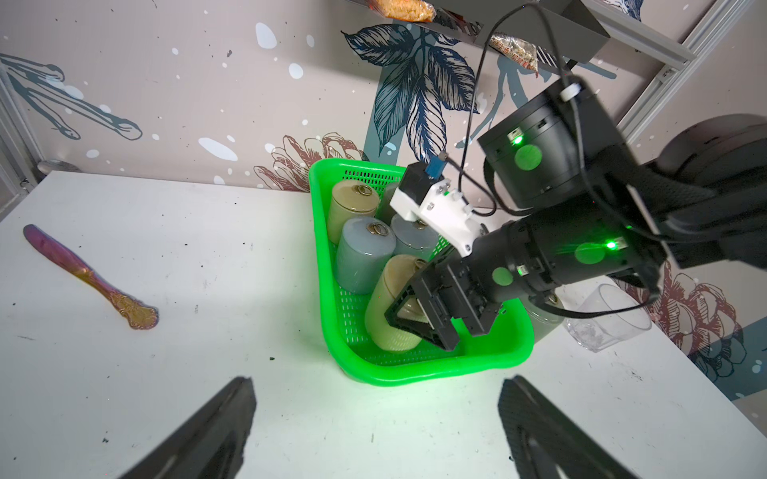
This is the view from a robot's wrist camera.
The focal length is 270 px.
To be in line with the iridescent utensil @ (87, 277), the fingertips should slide fourteen inches to the left.
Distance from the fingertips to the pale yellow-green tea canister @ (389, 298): seven inches.
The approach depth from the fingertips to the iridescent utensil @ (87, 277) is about eight inches.
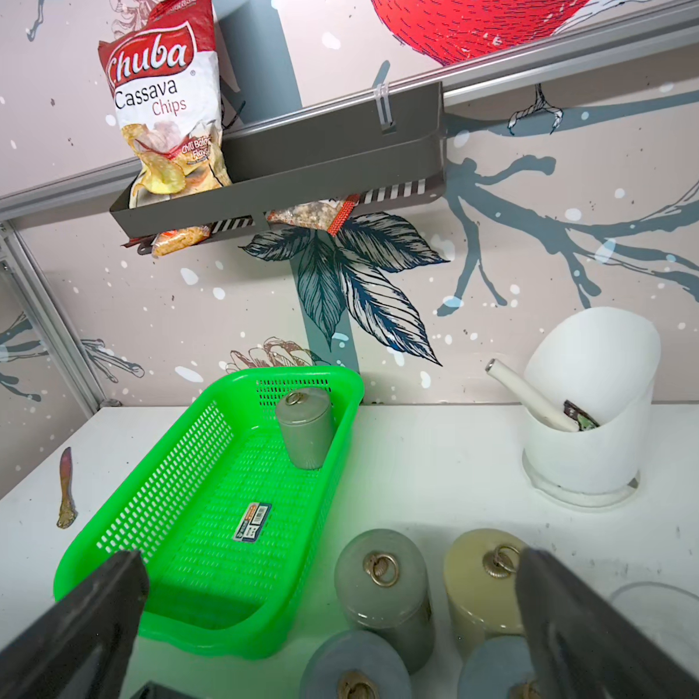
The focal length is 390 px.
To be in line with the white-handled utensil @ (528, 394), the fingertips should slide eight inches to the right.
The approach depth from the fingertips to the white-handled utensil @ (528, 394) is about eleven inches.
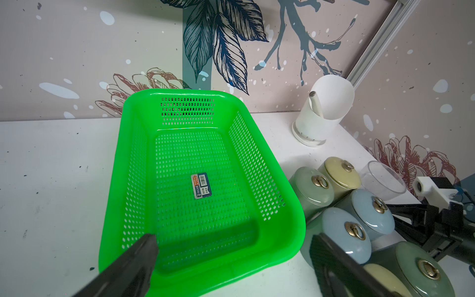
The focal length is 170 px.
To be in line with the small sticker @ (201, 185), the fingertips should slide three inches to the left.
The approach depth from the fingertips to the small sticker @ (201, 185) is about nine inches.
